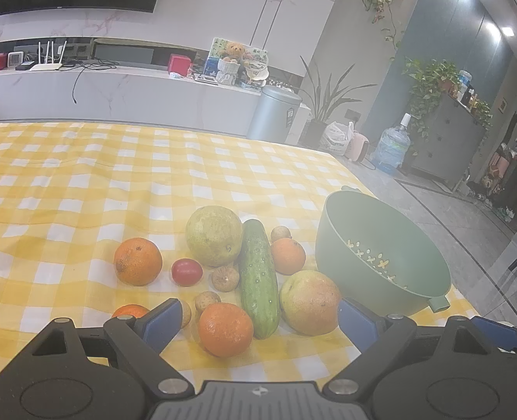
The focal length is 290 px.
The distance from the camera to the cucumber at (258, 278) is 273 millimeters.
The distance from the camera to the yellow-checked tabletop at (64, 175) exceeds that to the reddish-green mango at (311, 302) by 106 millimeters.
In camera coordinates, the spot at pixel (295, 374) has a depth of 230 millimeters.
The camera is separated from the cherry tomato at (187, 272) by 272 millimeters.
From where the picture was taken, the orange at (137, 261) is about 244 millimeters away.
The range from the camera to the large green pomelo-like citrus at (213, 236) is 278 millimeters.
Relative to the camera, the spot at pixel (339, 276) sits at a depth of 296 millimeters.
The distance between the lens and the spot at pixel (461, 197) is 3042 millimeters.
